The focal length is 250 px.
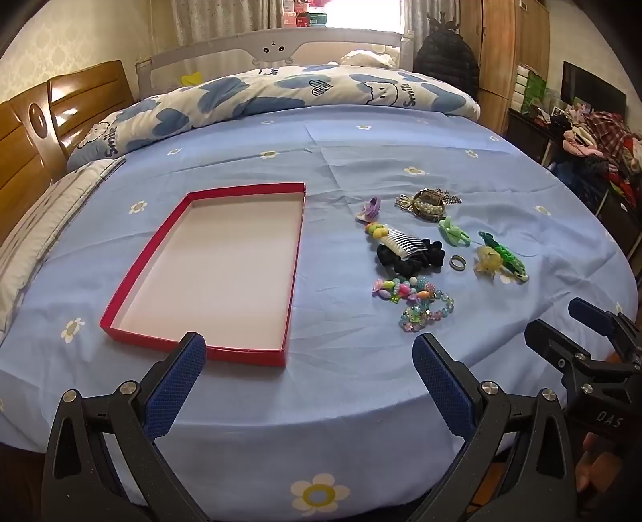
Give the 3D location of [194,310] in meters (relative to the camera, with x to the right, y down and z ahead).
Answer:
(-0.123, 0.050, 0.242)

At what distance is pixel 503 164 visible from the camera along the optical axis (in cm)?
52.9

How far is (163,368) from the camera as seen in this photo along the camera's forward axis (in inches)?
2.96

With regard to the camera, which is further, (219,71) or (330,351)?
(219,71)

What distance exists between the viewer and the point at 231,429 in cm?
15.1

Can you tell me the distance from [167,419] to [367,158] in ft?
1.81

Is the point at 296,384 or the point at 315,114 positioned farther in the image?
the point at 315,114

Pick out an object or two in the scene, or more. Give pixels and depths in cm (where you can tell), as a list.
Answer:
- red shallow box (160, 241): 31.6 cm
- black scrunchie (413, 257): 26.5 cm
- pillow (40, 225)
- metal ring (458, 263)
- wooden headboard (24, 152)
- blue-and-white quilt (280, 92): 76.8 cm

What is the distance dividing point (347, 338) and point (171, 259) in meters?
0.25

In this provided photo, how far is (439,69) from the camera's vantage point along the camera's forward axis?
1.44 meters

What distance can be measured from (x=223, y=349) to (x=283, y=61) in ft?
5.60

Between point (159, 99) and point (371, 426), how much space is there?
49.36 inches

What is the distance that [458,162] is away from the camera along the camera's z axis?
1.702 feet

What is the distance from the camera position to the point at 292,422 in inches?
6.18

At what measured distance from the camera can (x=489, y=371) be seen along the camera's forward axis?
0.17 meters

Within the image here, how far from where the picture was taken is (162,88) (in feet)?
3.83

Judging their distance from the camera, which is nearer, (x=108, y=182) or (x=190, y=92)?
(x=108, y=182)

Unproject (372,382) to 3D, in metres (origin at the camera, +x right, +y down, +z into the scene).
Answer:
(0.051, 0.095, 0.179)
